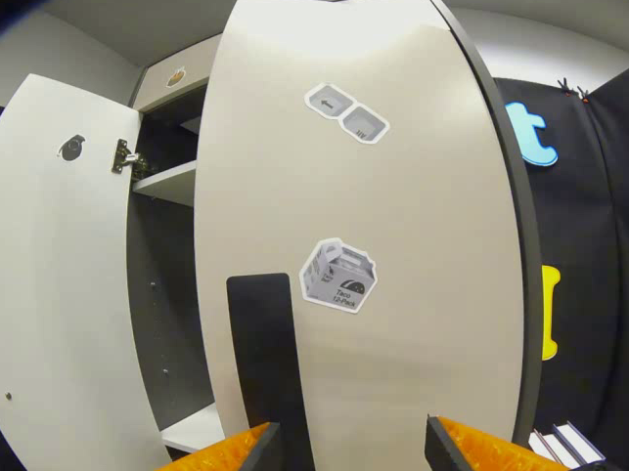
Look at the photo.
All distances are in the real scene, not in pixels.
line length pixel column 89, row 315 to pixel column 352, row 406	34cm
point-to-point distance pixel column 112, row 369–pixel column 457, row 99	54cm
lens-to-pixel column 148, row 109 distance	44cm
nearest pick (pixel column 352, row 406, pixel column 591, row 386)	Pixel column 352, row 406
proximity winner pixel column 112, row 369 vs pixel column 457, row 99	Pixel column 457, row 99
